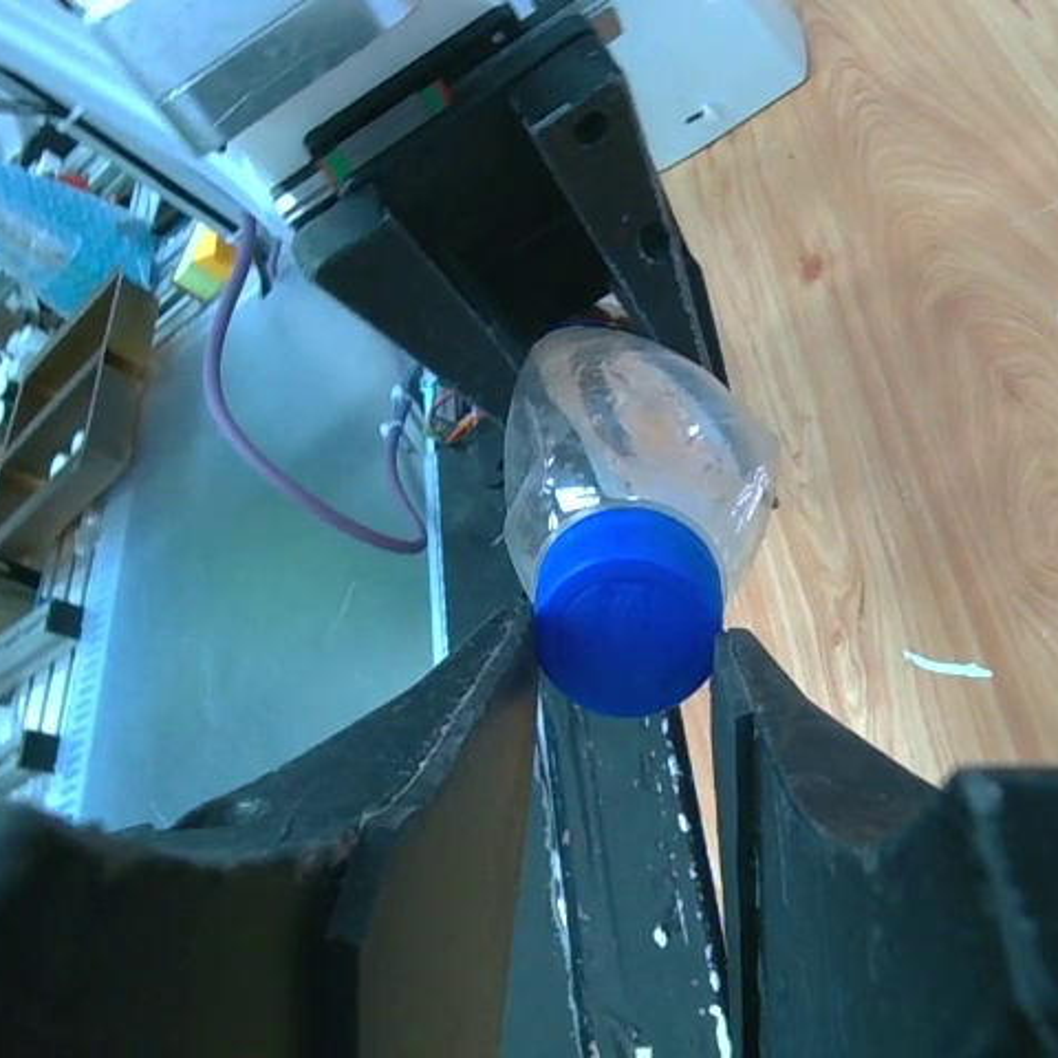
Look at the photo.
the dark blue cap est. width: 2.8 centimetres.
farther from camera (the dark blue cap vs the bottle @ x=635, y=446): The bottle.
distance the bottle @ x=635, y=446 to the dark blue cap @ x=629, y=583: 3.9 centimetres.
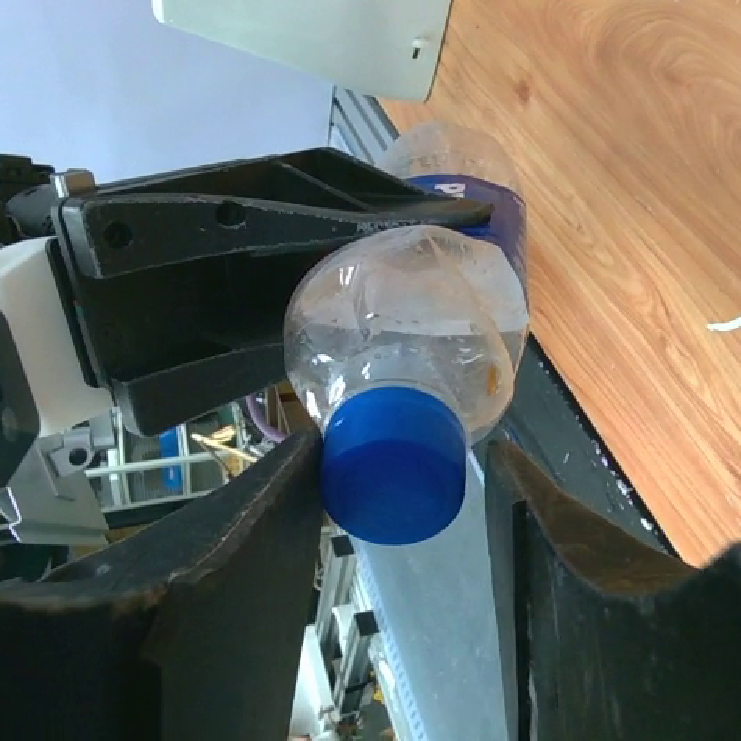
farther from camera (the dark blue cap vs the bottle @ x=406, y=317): The bottle.
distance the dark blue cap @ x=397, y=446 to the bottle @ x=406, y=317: 4.1 centimetres.
